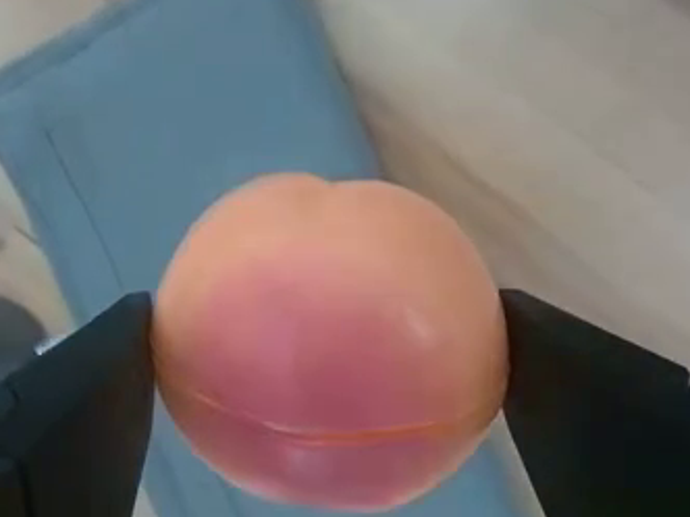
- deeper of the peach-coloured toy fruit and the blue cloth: The blue cloth.
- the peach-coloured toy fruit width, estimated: 5 cm.
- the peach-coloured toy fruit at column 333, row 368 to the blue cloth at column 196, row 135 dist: 13 cm.
